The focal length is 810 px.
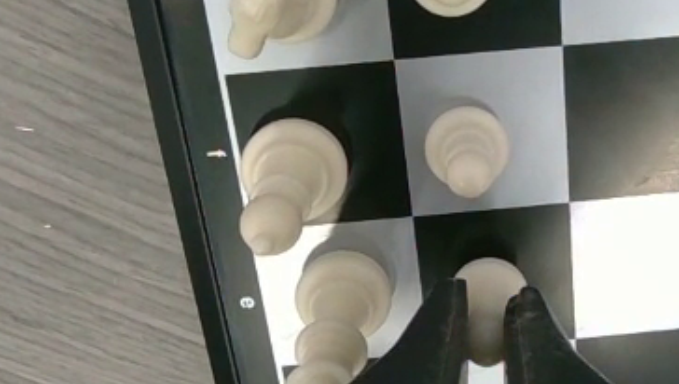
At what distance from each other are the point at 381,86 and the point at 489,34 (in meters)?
0.02

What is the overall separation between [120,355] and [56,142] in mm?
52

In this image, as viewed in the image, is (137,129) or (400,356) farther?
(137,129)

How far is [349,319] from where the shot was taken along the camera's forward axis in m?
0.15

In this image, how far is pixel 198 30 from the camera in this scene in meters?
0.15

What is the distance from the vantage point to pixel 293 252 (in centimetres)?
16.7

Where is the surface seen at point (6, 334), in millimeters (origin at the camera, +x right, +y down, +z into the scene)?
(-75, 33, 202)

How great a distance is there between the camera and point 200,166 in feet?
0.54

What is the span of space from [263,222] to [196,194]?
0.04m

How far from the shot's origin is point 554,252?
161mm

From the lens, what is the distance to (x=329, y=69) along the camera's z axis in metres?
0.15

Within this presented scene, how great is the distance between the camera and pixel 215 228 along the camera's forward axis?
16.8 cm

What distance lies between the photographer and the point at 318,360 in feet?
0.45

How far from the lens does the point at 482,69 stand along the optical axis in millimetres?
150

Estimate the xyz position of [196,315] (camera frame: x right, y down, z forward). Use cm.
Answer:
(-3.2, 2.9, 19.5)

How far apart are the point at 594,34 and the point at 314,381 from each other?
0.08 metres

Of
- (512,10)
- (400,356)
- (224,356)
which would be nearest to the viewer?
(400,356)

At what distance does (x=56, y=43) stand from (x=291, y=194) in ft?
0.22

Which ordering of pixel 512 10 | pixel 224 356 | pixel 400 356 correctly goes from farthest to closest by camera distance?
1. pixel 224 356
2. pixel 512 10
3. pixel 400 356

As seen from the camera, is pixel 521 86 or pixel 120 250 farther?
pixel 120 250

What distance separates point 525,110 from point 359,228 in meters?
0.04

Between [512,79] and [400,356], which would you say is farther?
[512,79]

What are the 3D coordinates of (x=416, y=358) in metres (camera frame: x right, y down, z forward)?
(0.010, 0.021, 0.100)
